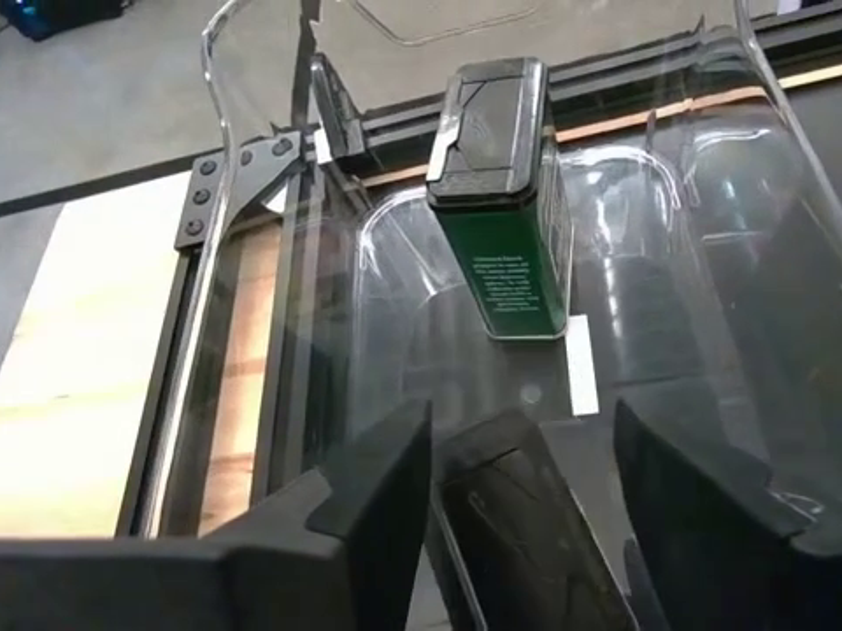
[request] Which horizontal and vertical shift centers the end effector on the dark-lidded green spice jar?
A. left: 0.2 cm, up: 3.0 cm
B. left: 0.2 cm, down: 3.0 cm
[reply] A.
[request] What's the approach distance from the fingertips to the dark-lidded green spice jar?
A. 3.2 cm
B. 6.3 cm
[reply] B.
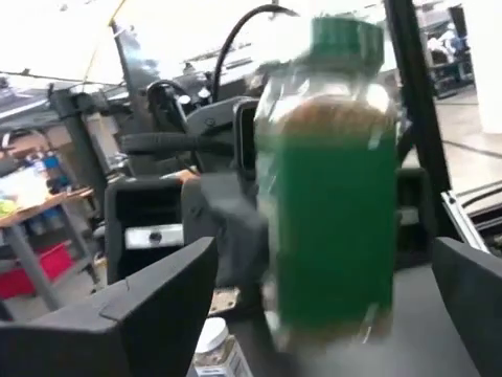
[request] Which horizontal and vertical shift centers the end effector on the jar located at (326, 189)?
[reply] Left: 0.0 cm, up: 1.9 cm.
[request] What's the approach distance from the fingertips to the jar located at (326, 189)?
[reply] 0.7 cm.
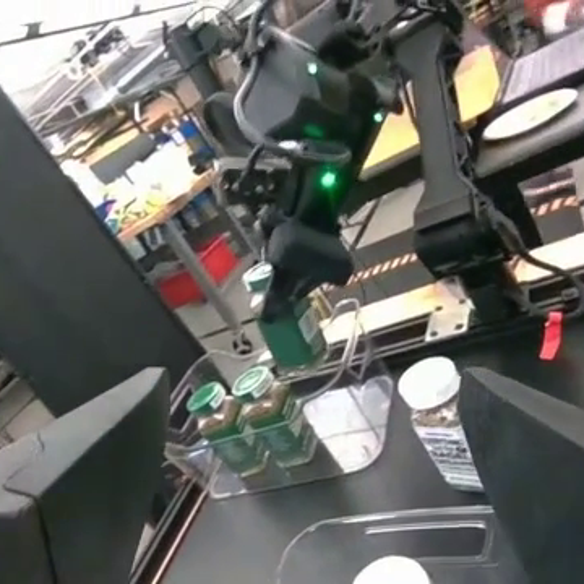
[request] What's the approach distance from the fingertips to the green-lidded spice jar located at (294, 338)?
A. 71.6 cm
B. 151.3 cm
C. 33.9 cm
D. 16.0 cm
[reply] C.
